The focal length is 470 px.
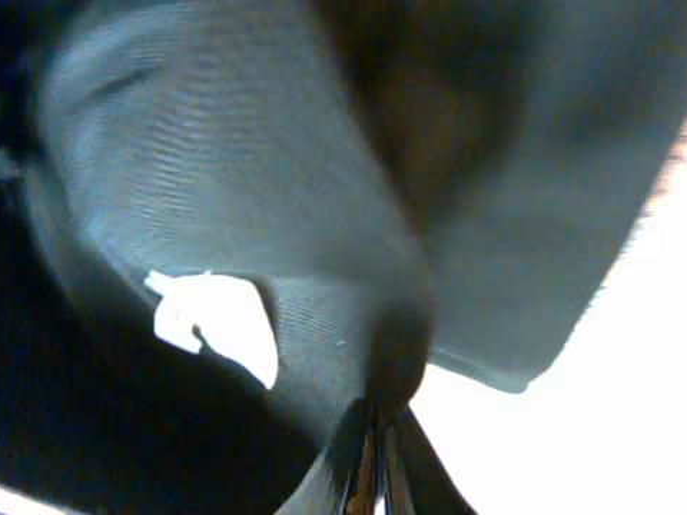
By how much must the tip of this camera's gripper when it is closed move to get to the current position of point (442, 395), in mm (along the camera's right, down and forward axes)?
(36, 25, 101)

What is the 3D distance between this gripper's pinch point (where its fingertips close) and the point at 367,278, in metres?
0.06

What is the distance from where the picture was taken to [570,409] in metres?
0.17

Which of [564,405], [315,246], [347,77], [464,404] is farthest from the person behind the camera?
[464,404]

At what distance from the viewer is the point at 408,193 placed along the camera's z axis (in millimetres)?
140

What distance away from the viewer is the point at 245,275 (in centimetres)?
17.2

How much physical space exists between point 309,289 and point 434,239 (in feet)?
0.15

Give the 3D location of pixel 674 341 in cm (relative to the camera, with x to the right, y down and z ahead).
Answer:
(10.8, 2.7, 14.2)

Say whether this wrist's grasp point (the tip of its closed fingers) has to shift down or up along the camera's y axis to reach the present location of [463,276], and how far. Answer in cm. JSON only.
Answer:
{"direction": "up", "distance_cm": 2.8}

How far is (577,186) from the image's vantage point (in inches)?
5.04

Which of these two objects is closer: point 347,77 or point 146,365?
point 347,77

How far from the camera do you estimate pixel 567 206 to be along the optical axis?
0.432 feet

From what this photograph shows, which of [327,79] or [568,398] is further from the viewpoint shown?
[568,398]

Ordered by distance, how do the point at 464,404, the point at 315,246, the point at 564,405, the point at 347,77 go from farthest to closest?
1. the point at 464,404
2. the point at 564,405
3. the point at 315,246
4. the point at 347,77

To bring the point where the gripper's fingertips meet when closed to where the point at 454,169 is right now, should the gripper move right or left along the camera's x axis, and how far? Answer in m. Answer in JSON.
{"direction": "right", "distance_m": 0.025}

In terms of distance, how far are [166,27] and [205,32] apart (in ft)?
0.04

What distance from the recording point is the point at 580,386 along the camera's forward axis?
0.17m

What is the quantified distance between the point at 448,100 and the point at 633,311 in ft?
0.30

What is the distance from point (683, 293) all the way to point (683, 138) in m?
0.05

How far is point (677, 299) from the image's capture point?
5.35 inches

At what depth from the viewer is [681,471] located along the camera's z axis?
0.538 feet

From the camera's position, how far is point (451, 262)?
14.9 centimetres

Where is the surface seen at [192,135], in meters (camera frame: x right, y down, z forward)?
(-0.047, -0.039, 0.149)

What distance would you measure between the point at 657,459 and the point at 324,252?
5.84 inches

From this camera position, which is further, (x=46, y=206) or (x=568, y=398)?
(x=46, y=206)

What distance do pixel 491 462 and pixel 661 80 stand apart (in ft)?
0.55

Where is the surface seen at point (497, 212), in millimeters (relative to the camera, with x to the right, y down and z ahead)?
(47, -14, 137)
